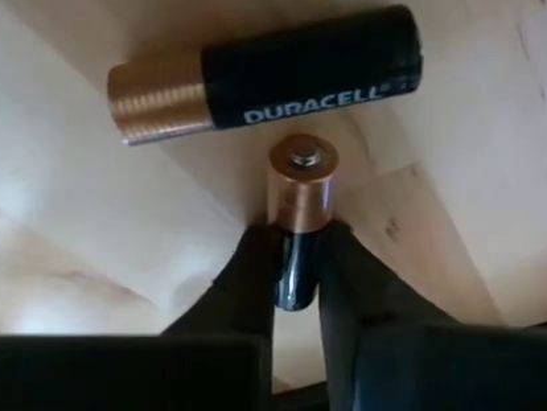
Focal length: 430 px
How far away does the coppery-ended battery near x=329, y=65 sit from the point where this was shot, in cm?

~6.1 cm

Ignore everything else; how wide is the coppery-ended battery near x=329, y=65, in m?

~0.012 m

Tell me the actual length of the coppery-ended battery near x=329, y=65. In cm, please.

~4.4 cm

